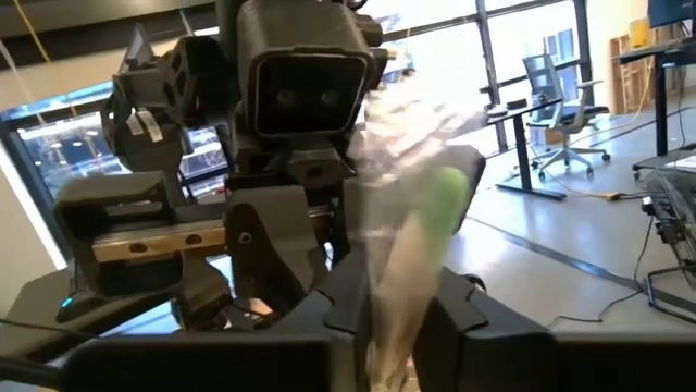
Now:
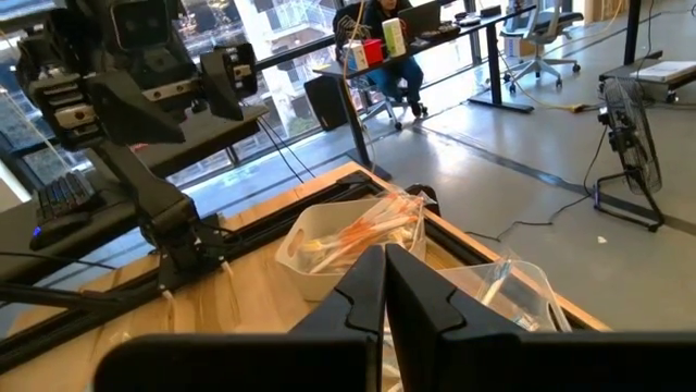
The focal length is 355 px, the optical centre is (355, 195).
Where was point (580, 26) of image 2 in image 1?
[604, 118]
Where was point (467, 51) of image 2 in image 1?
[493, 139]
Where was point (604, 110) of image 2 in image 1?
[647, 200]
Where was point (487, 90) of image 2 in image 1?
[516, 176]
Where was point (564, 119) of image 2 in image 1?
[600, 207]
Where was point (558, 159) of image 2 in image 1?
[599, 249]
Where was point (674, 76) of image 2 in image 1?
out of view
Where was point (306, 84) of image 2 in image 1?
hidden
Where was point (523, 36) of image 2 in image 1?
[549, 126]
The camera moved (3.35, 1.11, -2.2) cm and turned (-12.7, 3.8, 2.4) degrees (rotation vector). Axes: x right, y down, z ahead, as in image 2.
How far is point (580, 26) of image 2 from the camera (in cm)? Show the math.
Match in image 1: (604, 118)
Lens distortion: small
Without the rotation = (604, 118) rotated by (12.7, -3.8, -2.4) degrees = (583, 25)
Disparity in x = 583 - 580 = 3 px, too small to triangulate
Estimated depth: about 436.0 cm
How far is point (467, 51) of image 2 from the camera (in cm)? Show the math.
Match in image 1: (493, 139)
Lens distortion: small
Without the rotation = (493, 139) rotated by (12.7, -3.8, -2.4) degrees = (470, 51)
Disparity in x = 470 - 467 = 3 px, too small to triangulate
Estimated depth: about 394.8 cm
